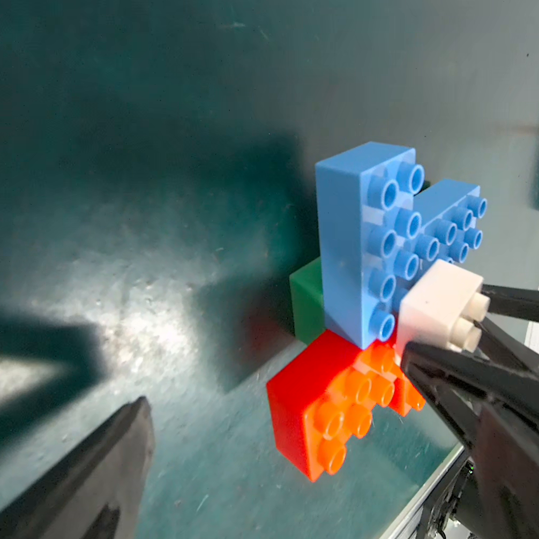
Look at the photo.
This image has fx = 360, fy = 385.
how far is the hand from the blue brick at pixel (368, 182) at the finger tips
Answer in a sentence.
The gap from the gripper tips to the blue brick at pixel (368, 182) is around 0.067 metres.
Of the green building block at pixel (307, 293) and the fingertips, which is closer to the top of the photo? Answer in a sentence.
The green building block at pixel (307, 293) is nearer the top of the photo than the fingertips.
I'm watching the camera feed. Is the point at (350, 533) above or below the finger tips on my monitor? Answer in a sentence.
The point at (350, 533) appears below the finger tips in the image.
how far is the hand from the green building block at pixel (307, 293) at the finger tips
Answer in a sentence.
The gap from the gripper tips to the green building block at pixel (307, 293) is around 0.054 metres.
